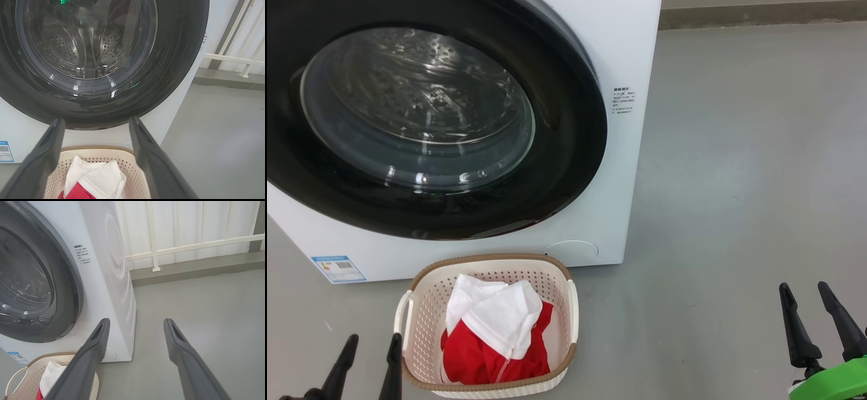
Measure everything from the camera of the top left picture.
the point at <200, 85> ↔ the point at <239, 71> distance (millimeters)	348
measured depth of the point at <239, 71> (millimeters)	1575
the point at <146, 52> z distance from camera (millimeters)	404
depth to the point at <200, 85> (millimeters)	1569
